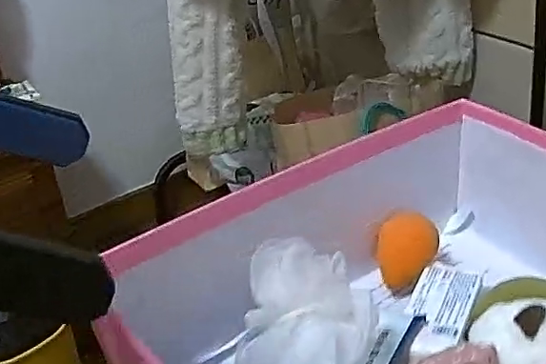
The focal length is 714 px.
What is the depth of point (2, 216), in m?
1.17
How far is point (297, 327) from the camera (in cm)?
36.7
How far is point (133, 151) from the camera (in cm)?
170.0
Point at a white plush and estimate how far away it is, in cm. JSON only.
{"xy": [517, 335], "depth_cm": 35.9}
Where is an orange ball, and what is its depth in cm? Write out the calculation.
Location: (406, 246)
Edge pixels: (380, 275), (425, 216)
Apparent size = √((425 - 380)² + (275 - 216)²) = 74 px
True size ≈ 4.9 cm
Distance from the camera = focal length · true size / apparent size = 714 · 4.9 / 74 = 47.3 cm
